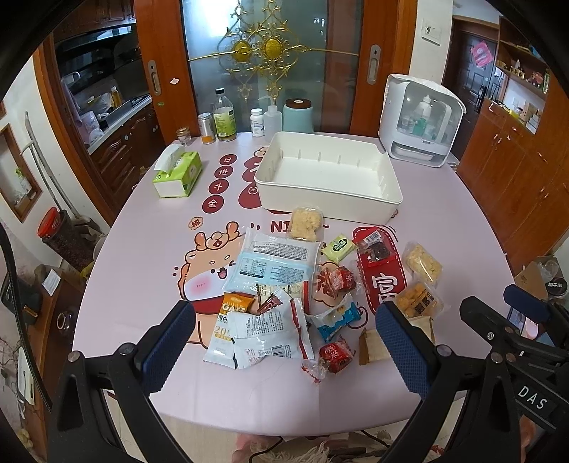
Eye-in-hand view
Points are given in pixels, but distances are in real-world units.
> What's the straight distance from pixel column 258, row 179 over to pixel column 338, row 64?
55.9 cm
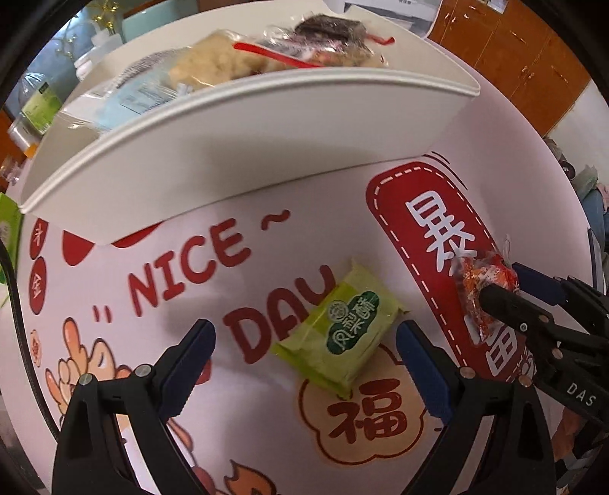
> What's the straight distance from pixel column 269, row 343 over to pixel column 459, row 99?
19.3 cm
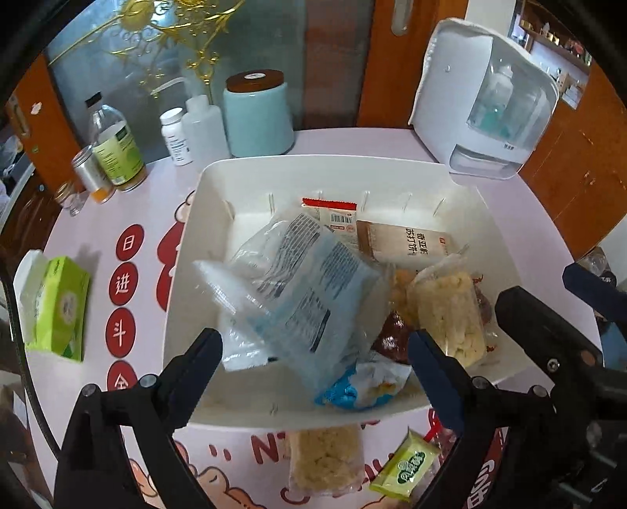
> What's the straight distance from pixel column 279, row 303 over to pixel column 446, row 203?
26.9 cm
